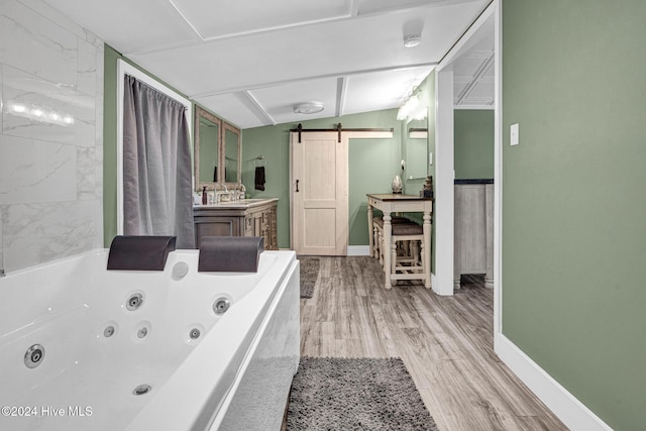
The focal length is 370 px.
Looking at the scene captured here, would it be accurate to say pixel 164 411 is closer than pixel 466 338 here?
Yes

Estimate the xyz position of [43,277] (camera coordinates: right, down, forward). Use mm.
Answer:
(-1175, 259, 1567)

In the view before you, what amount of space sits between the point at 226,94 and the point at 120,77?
131 centimetres

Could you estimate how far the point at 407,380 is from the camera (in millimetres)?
1819

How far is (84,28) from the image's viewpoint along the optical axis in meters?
2.01

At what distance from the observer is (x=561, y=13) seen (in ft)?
5.02

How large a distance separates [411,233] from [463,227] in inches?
19.0

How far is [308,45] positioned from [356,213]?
303cm

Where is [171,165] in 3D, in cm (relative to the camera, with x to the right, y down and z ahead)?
(-124, -41, 304)

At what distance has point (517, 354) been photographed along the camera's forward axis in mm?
1883

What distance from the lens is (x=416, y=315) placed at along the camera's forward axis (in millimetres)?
2814

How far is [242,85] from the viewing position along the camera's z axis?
3.37 meters

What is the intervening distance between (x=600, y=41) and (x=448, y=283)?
2376mm

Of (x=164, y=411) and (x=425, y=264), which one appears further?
(x=425, y=264)

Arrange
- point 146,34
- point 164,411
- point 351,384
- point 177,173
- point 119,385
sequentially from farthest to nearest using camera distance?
point 177,173
point 146,34
point 351,384
point 119,385
point 164,411

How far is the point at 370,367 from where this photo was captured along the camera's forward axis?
1948 millimetres

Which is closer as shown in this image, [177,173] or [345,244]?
[177,173]

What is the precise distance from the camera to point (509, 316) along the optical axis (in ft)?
6.57

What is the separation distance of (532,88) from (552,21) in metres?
0.28

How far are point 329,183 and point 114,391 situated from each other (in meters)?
4.21

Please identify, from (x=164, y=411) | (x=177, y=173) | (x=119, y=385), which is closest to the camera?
(x=164, y=411)

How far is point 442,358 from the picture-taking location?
208 centimetres

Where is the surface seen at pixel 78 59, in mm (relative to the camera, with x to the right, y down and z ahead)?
(-1291, -825, 1964)
